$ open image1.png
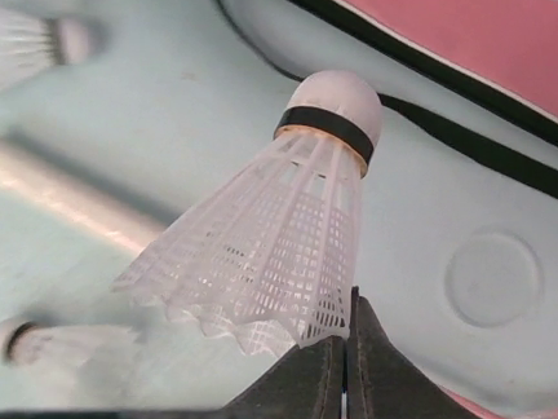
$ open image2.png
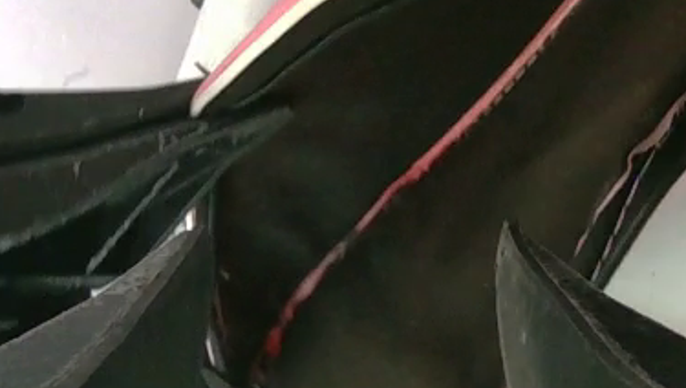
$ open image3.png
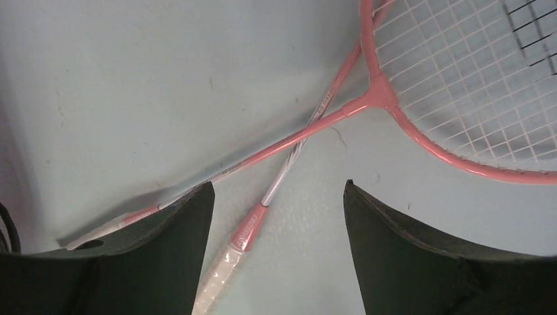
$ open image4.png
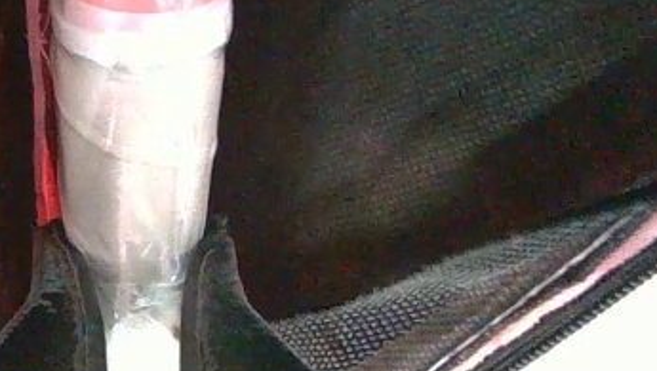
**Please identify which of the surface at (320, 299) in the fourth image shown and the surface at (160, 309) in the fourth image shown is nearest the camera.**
The closer one is the surface at (160, 309) in the fourth image shown.

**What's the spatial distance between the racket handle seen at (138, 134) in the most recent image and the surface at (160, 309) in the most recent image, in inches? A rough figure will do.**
~1 inch

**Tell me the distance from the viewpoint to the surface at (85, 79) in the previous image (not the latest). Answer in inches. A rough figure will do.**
Around 10 inches.

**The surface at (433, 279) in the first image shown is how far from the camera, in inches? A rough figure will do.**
Close to 14 inches.

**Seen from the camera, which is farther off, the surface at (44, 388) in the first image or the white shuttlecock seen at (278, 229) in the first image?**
The surface at (44, 388) in the first image is further.

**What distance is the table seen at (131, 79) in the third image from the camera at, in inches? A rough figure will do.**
Somewhere near 9 inches.

